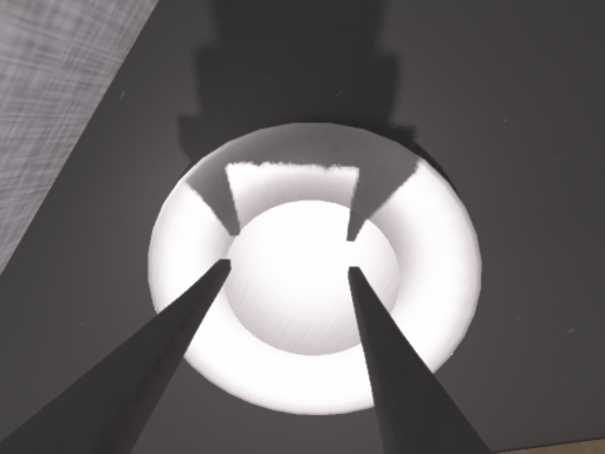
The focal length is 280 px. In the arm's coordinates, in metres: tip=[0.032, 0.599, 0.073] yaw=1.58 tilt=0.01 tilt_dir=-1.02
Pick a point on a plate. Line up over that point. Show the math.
Plate: at (300, 258)
Going straight down, the gripper lands at: (292, 248)
Offset right in the image ≈ 0.006 m
Offset up in the image ≈ -0.006 m
Image right, in the arm's axes = (cos(yaw), sin(yaw)) = (cos(1.58), sin(1.58)) = (-0.009, 1.000)
Image up, in the arm's axes = (-sin(yaw), cos(yaw)) = (-1.000, -0.009)
Move = offset right · image right + offset up · image up = 0.006 · (-0.009, 1.000) + (-0.006) · (-1.000, -0.009) = (0.006, 0.006) m
New position = tip + move = (0.032, 0.599) + (0.006, 0.006) = (0.038, 0.605) m
Length of the move = √(0.006² + 0.006²) = 0.008 m
Already lined up (within 0.02 m)? 0.008 < 0.02, so yes
